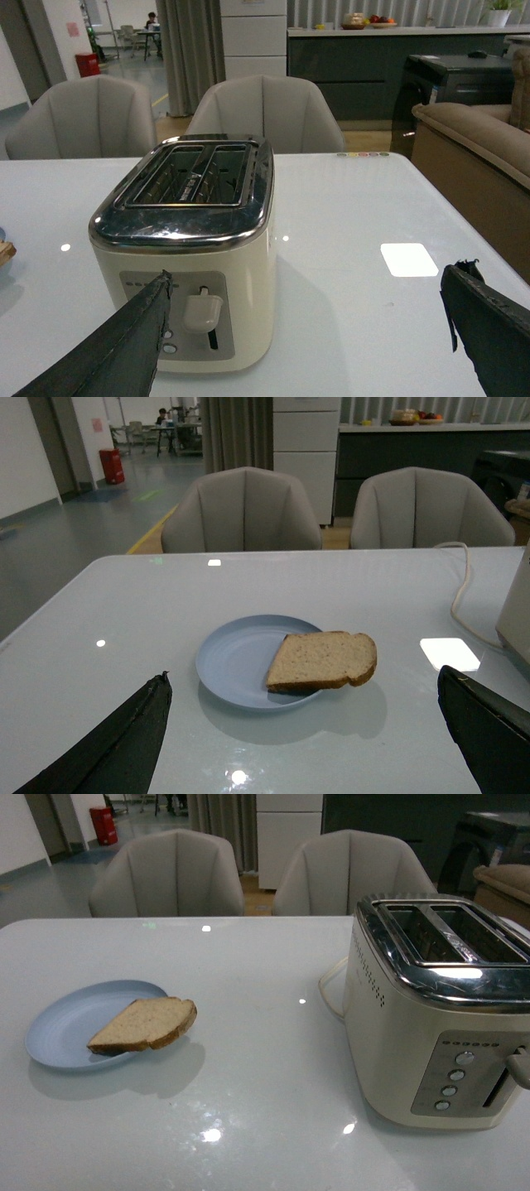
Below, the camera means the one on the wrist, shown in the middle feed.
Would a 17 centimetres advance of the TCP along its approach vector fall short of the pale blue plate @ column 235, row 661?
yes
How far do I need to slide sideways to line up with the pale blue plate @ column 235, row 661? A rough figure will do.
5 centimetres left
